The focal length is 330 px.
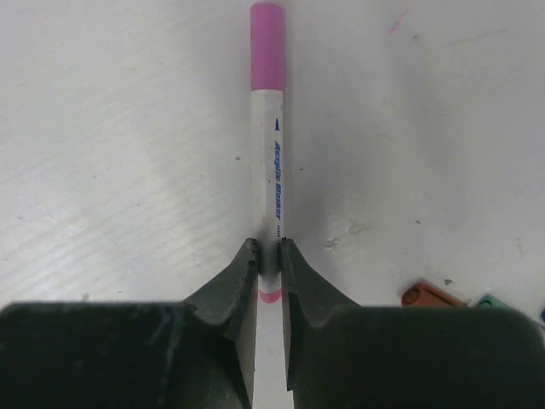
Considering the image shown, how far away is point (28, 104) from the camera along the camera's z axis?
138 mm

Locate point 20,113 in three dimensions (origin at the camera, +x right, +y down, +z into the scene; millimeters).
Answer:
(-107, -39, 139)

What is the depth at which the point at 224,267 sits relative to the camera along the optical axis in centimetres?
15.7

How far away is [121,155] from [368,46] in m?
0.113

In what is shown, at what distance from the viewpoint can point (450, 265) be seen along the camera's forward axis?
157 mm

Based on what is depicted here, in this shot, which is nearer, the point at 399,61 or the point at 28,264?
the point at 399,61

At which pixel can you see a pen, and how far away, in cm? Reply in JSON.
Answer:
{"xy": [272, 174], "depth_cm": 13.6}

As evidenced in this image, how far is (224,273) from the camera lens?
0.102 meters

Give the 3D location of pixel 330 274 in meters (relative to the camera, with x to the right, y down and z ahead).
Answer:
(0.027, 0.032, 0.158)

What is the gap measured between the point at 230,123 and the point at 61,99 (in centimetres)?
7.1

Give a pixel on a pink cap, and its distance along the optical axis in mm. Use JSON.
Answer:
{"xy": [266, 47], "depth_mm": 127}

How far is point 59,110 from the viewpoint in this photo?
13.8cm

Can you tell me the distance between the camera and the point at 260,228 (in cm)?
14.1

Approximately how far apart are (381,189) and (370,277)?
0.043 meters

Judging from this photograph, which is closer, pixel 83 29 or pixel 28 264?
pixel 83 29

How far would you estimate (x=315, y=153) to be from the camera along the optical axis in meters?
0.143

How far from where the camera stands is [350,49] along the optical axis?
0.433ft

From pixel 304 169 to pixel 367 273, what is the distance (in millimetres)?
59
